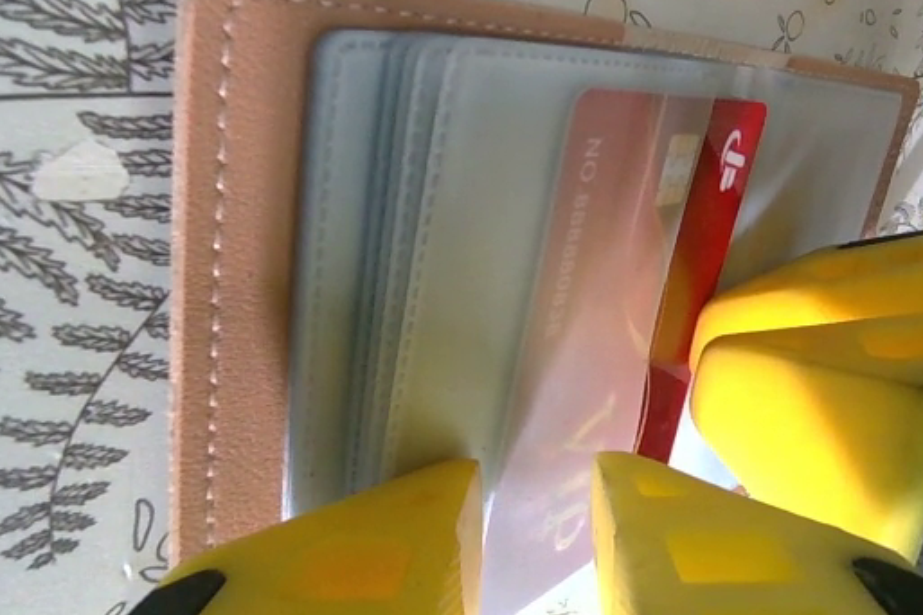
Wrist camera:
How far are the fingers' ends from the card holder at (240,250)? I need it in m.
0.051

